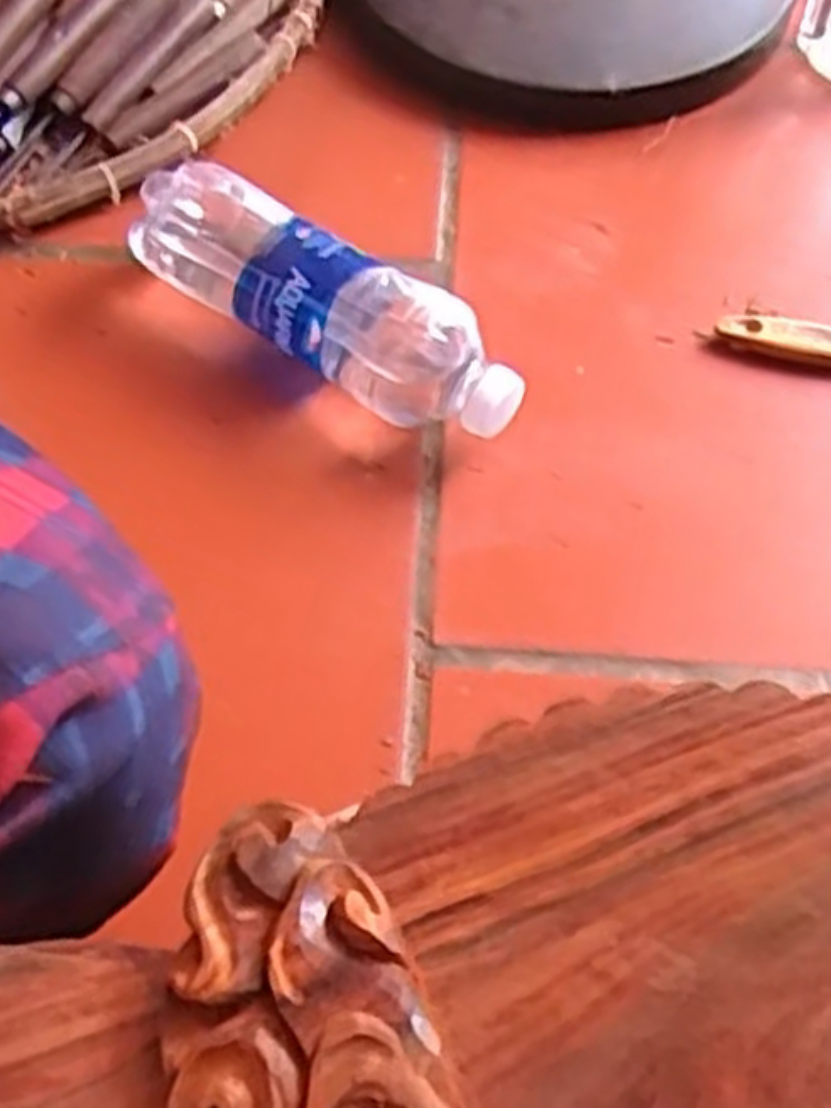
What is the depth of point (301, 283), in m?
0.557
